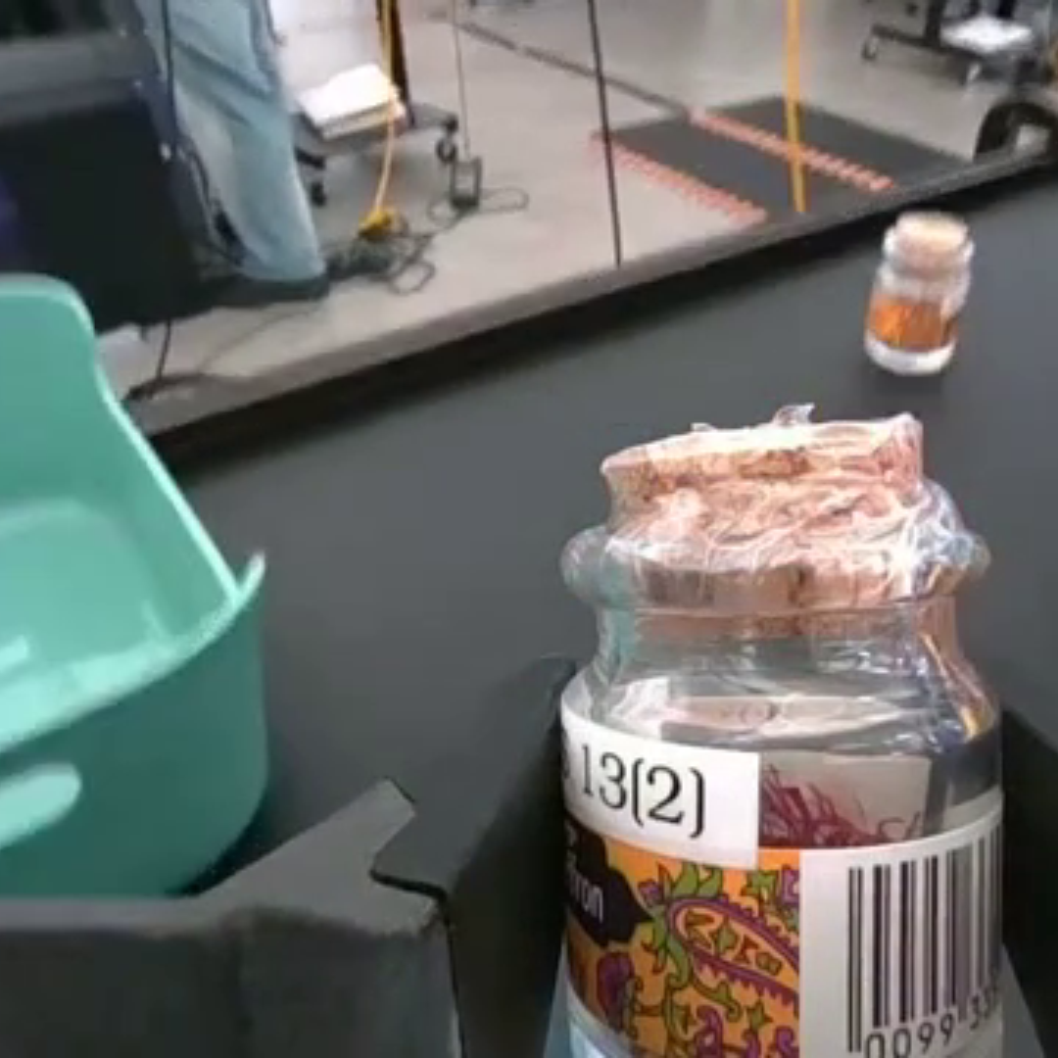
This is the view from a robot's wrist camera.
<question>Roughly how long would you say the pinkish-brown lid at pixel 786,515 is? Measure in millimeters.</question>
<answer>29</answer>
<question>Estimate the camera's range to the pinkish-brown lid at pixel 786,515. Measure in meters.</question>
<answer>0.078</answer>
